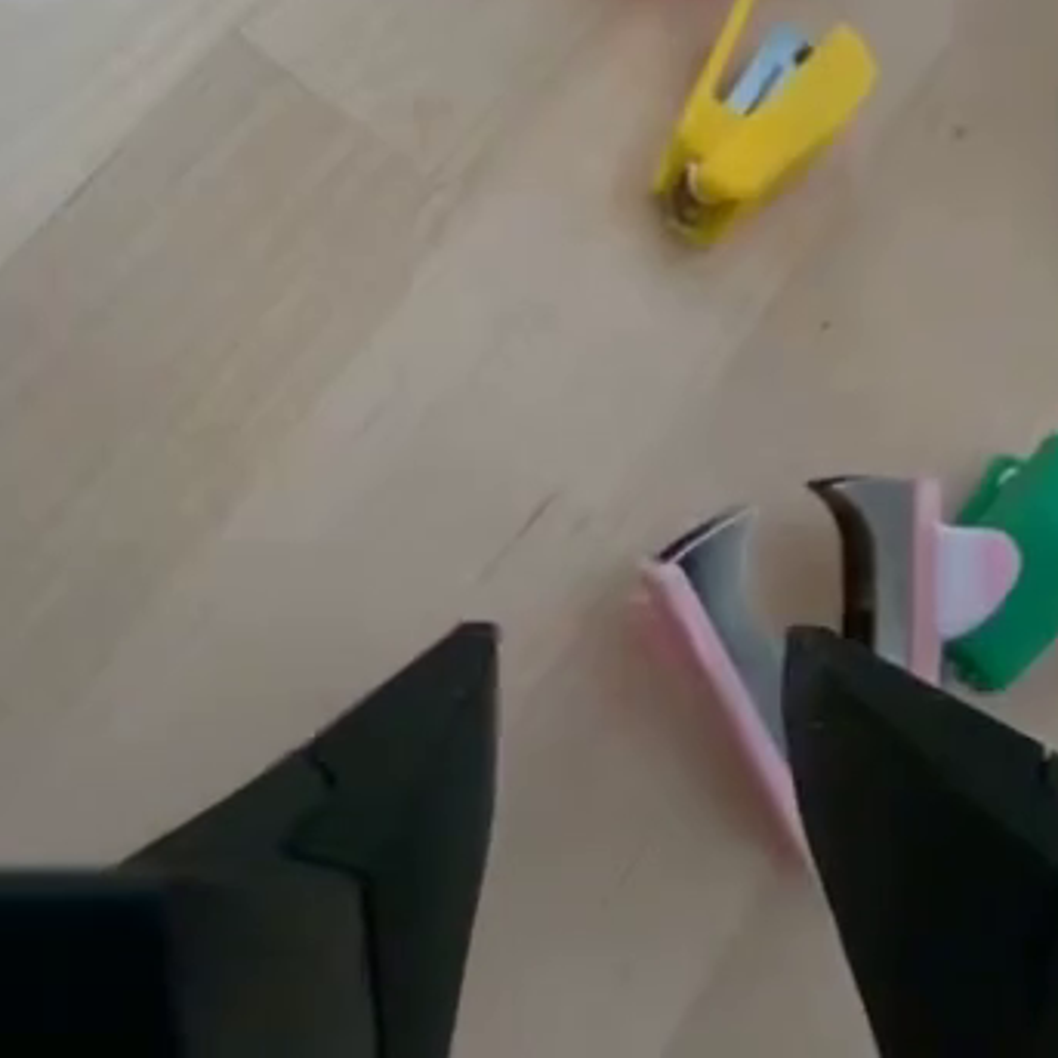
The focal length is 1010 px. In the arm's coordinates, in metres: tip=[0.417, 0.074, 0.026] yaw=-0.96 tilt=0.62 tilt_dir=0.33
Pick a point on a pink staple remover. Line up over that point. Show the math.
Pink staple remover: at (732, 618)
Spot straight below the gripper: (580, 685)
Error right in the image ≈ 0.022 m
Error up in the image ≈ 0.010 m
Image right, in the arm's axes = (cos(yaw), sin(yaw)) = (cos(-0.96), sin(-0.96)) = (0.574, -0.819)
Image up, in the arm's axes = (-sin(yaw), cos(yaw)) = (0.819, 0.574)
Move = error right × image right + error up × image up = 0.022 × (0.574, -0.819) + 0.010 × (0.819, 0.574) = (0.021, -0.012) m
Goal = tip + move = (0.417, 0.074) + (0.021, -0.012) = (0.438, 0.062) m
Length of the move = √(0.021² + (-0.012)²) = 0.024 m
Lined up to begin with (within 0.02 m)? 0.024 ≥ 0.02, so no
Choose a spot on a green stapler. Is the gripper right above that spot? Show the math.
Green stapler: at (1044, 550)
Spot straight below the gripper: (580, 685)
Error right in the image ≈ 0.065 m
Error up in the image ≈ 0.019 m
Image right, in the arm's axes = (cos(yaw), sin(yaw)) = (cos(-0.96), sin(-0.96)) = (0.574, -0.819)
Image up, in the arm's axes = (-sin(yaw), cos(yaw)) = (0.819, 0.574)
Move = error right × image right + error up × image up = 0.065 × (0.574, -0.819) + 0.019 × (0.819, 0.574) = (0.053, -0.042) m
Goal = tip + move = (0.417, 0.074) + (0.053, -0.042) = (0.470, 0.032) m
Length of the move = √(0.053² + (-0.042)²) = 0.068 m
Lined up (within 0.02 m)? 0.068 ≥ 0.02, so no
